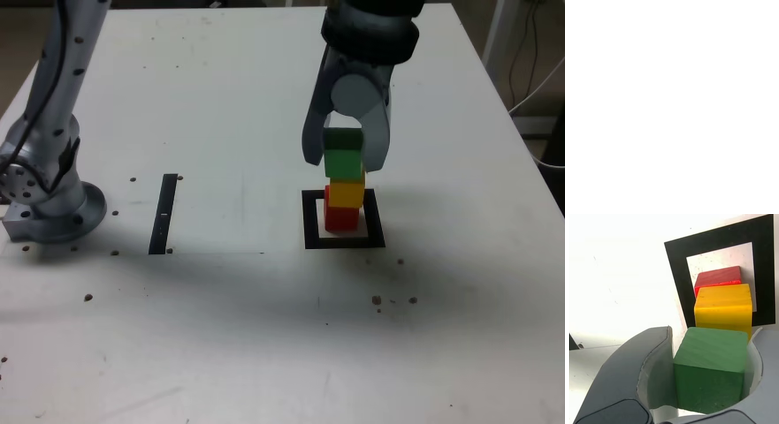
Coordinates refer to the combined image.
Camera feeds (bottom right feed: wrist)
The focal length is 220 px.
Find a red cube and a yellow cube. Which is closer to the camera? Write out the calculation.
Red cube: pixel (719, 274), depth ≈ 20.3 cm
Yellow cube: pixel (724, 307), depth ≈ 15.5 cm
Comparison: 15.5 < 20.3
Closer to the camera: yellow cube
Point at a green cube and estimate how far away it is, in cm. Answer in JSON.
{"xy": [711, 366], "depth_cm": 11.4}
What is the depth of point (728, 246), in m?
0.201
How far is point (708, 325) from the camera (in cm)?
16.5
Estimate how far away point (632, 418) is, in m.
0.069
